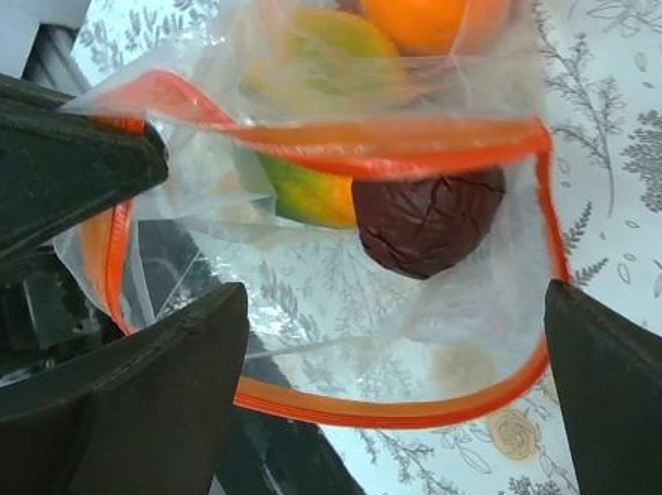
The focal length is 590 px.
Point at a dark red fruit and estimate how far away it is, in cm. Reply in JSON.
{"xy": [428, 221], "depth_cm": 24.2}
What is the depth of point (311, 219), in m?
0.320
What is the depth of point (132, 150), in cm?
14.4
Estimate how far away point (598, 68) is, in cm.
28.1
